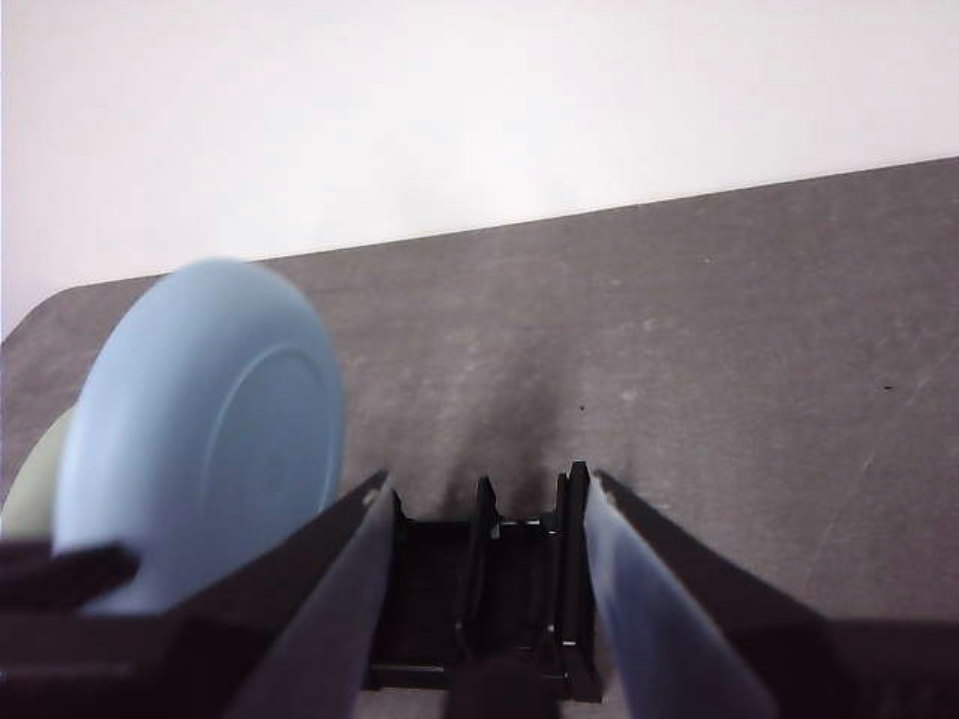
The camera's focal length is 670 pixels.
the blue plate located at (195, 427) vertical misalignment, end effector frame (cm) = down by 5.6
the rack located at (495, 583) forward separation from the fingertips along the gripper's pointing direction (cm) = 26.2
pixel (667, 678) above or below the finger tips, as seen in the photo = below
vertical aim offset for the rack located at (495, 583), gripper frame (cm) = down by 24.1
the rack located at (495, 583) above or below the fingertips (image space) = below
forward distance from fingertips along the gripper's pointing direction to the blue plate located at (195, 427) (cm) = 13.7
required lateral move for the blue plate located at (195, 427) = left
